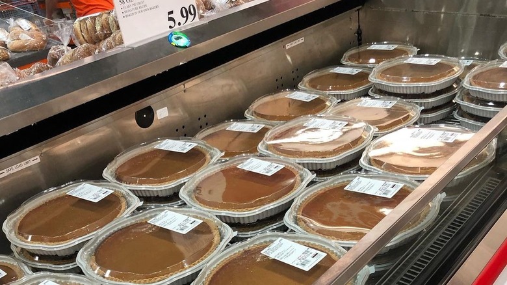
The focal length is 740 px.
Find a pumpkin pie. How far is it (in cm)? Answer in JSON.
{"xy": [153, 251], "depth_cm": 168.2}
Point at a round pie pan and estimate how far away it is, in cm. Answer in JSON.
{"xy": [370, 176], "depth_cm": 185.1}
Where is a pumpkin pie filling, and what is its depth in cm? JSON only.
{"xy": [346, 211], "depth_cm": 174.6}
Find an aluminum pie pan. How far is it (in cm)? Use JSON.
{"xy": [415, 85], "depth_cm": 224.1}
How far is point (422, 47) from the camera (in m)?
2.700
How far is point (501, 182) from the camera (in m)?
1.912
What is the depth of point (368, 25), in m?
2.834
